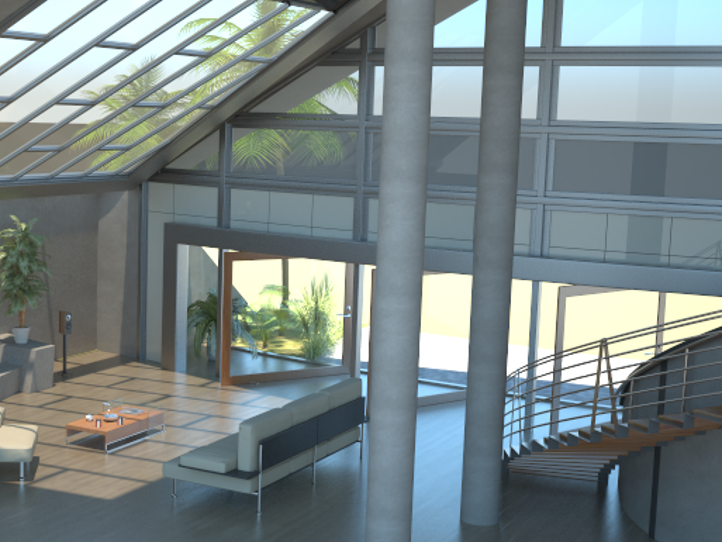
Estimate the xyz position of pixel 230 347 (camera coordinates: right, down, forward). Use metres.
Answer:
(-1.91, 1.11, 18.12)

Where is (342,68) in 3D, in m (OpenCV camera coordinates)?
(-0.26, -2.77, 17.17)

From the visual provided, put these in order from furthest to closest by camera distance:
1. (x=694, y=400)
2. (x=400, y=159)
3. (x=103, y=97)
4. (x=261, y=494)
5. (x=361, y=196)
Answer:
(x=361, y=196) > (x=103, y=97) > (x=261, y=494) > (x=694, y=400) > (x=400, y=159)

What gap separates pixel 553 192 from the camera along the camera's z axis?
1592 centimetres

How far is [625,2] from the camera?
15.4 m

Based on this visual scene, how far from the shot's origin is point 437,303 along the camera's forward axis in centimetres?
1742

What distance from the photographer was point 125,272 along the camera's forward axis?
65.2ft

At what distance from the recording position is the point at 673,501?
11983mm

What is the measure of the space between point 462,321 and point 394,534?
25.4ft

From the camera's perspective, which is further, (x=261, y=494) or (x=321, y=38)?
(x=321, y=38)

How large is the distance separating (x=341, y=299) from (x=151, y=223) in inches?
127

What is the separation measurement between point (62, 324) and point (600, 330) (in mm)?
7712

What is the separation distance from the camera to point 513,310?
26.8 meters

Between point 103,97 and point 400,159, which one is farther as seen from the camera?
point 103,97

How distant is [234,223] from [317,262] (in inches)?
55.9

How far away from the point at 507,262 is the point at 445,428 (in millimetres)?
4621

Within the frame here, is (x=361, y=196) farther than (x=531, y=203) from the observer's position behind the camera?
Yes

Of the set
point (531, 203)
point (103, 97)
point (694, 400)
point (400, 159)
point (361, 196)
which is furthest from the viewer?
point (361, 196)

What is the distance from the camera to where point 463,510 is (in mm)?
12518

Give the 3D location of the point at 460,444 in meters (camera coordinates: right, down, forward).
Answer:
(1.22, 2.13, 15.53)

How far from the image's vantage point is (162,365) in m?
19.1

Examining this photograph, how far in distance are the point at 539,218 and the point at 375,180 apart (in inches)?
93.4

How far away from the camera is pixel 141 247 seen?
19.6m
